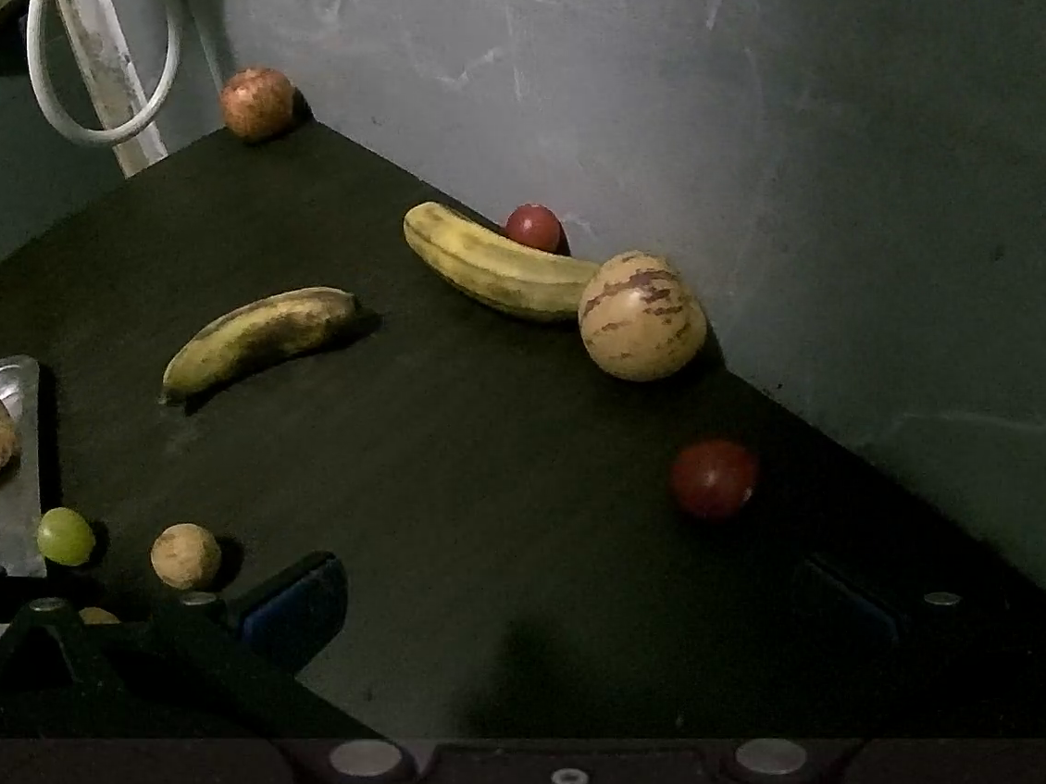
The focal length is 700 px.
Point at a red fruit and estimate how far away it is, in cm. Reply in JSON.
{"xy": [712, 477], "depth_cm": 23.6}
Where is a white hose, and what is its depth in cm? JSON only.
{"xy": [104, 135], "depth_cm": 57.8}
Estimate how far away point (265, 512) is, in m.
0.270
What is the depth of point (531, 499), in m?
0.267
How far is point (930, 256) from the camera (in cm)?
19.8
